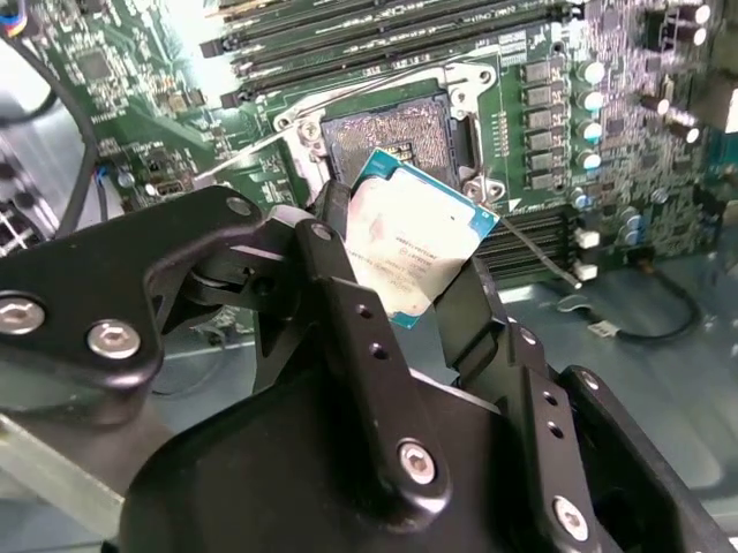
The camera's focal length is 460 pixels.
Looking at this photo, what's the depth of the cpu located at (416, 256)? 154 millimeters
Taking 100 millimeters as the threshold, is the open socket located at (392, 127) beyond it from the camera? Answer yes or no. yes
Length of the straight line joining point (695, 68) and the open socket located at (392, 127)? 137 millimeters
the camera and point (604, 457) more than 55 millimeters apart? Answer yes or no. yes
